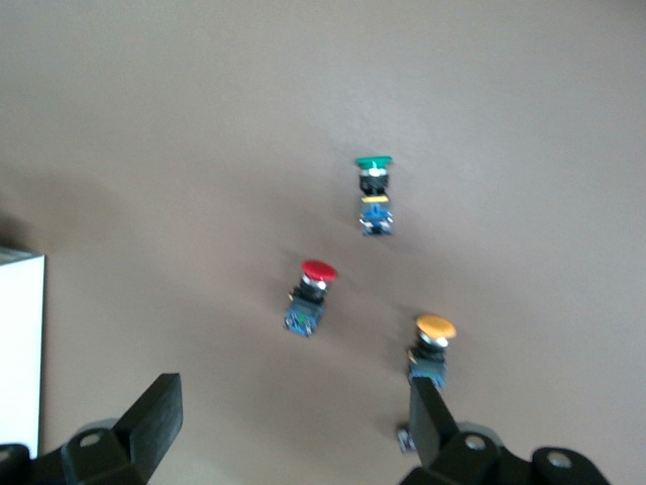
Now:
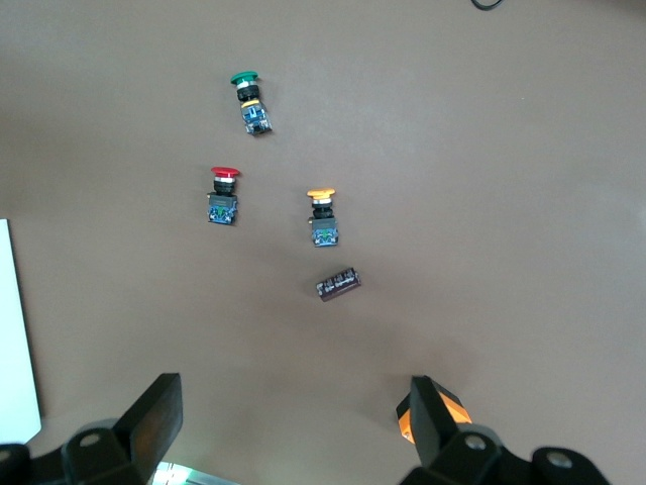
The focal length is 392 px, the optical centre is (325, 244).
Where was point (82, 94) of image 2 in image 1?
[161, 131]
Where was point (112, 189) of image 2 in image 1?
[173, 252]
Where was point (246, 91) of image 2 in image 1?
[373, 181]
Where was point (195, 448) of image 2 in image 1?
out of view
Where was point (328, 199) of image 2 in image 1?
[443, 341]
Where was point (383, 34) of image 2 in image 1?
[573, 141]
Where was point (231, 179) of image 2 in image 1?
[324, 284]
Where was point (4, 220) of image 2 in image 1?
[42, 256]
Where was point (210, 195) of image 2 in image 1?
[293, 297]
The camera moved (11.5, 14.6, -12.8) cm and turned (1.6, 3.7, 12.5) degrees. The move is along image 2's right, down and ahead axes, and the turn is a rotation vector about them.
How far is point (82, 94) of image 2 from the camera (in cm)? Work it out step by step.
Match in image 1: (161, 131)
Lens distortion: small
Without the rotation = (161, 131) rotated by (-1.6, -3.7, -12.5) degrees = (112, 181)
Parallax in y = 181 - 94 = 87 px
Pixels from centre = 181 - 244 = -63 px
Depth = (focal length × move down - pixels from centre × move ahead) / parallax = (392 × 14.6 - (-63) × (-12.8)) / 87 = (5723.2 - 806.4) / 87 = 4916.8 / 87 = 56.5 cm
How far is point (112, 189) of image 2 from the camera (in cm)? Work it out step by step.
Match in image 1: (173, 252)
Lens distortion: small
Without the rotation = (173, 252) rotated by (-1.6, -3.7, -12.5) degrees = (150, 300)
Parallax in y = 300 - 189 = 111 px
Pixels from centre = 300 - 244 = 56 px
Depth = (focal length × move down - pixels from centre × move ahead) / parallax = (392 × 14.6 - 56 × (-12.8)) / 111 = (5723.2 - (-716.8)) / 111 = 6440 / 111 = 58.0 cm
